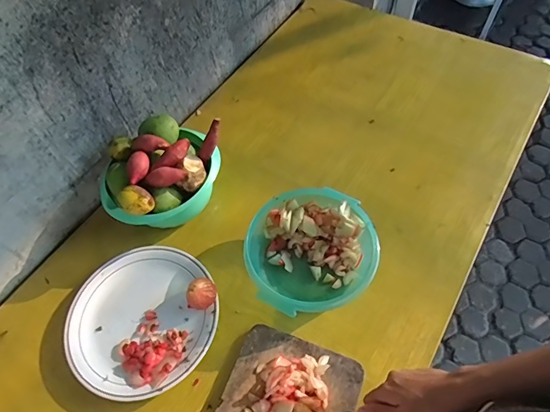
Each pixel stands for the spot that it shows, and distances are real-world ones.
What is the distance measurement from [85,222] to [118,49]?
314 millimetres

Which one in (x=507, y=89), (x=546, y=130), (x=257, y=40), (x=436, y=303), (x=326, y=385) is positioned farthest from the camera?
(x=546, y=130)

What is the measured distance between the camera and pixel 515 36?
208.7cm

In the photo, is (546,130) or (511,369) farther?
(546,130)

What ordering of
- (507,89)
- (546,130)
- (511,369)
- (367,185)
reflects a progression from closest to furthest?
(511,369) → (367,185) → (507,89) → (546,130)

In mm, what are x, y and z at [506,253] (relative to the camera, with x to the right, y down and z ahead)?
(833, 171, 1458)

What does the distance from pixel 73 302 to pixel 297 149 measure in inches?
18.23

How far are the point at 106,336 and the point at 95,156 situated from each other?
29.7 centimetres

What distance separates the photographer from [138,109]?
72.0 centimetres

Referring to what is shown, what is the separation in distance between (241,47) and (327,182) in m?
0.39

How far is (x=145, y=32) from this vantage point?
654mm

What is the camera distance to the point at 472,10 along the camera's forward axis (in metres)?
2.01

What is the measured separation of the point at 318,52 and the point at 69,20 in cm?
53.5

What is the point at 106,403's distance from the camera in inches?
21.71

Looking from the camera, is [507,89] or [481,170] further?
[507,89]

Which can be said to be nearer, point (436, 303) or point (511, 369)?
point (511, 369)

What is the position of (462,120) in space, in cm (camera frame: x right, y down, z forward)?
(36.2, -16.6, 78.1)

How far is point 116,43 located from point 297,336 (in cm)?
51.7

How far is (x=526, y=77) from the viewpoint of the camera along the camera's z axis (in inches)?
32.55

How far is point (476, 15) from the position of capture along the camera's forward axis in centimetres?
202.3

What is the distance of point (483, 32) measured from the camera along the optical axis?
6.845 feet

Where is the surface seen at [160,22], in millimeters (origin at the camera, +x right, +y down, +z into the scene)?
(-189, -303, 668)

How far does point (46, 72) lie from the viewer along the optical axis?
1.782 feet
